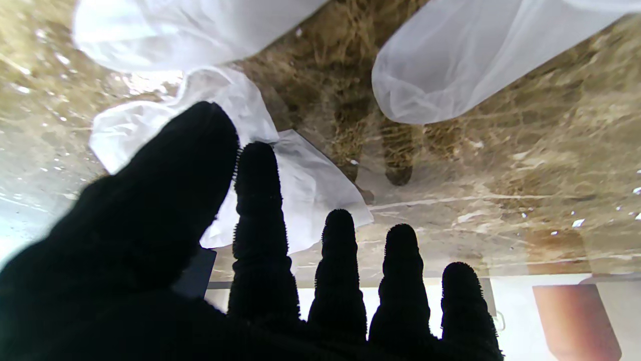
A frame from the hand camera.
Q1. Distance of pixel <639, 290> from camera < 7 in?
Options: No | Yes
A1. No

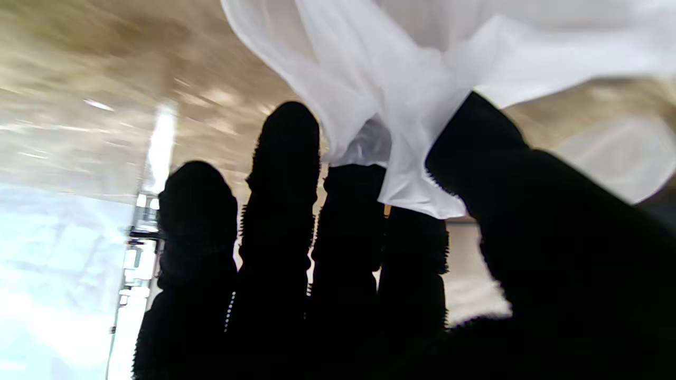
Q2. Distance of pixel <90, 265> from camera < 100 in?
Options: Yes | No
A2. Yes

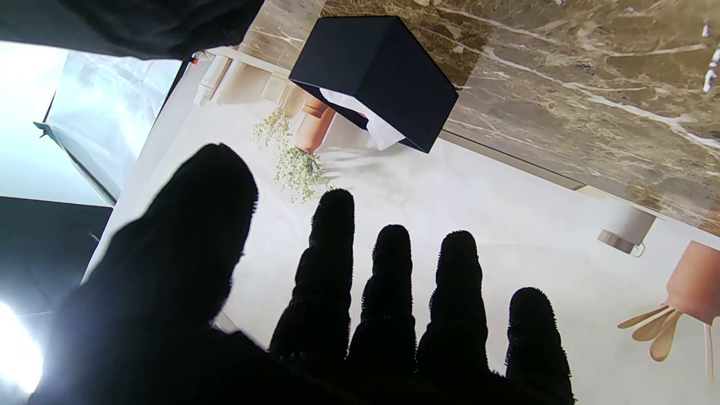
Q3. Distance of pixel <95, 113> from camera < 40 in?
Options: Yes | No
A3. No

